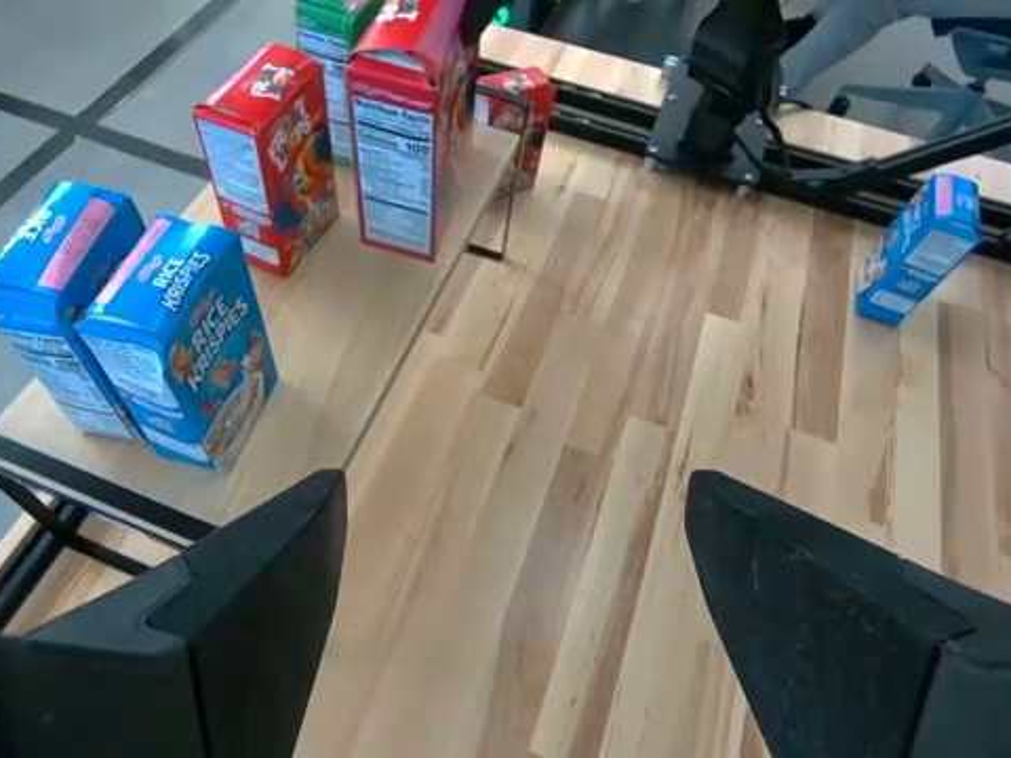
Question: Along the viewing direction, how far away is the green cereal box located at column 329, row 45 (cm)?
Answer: Approx. 44.4 cm.

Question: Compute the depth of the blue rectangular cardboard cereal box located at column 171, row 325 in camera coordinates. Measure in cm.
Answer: Approx. 29.0 cm.

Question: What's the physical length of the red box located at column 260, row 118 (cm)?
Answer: Approx. 13.1 cm.

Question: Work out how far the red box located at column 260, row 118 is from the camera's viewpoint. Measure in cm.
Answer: Approx. 36.7 cm.

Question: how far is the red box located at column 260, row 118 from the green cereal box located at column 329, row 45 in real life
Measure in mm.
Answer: Approx. 112 mm.

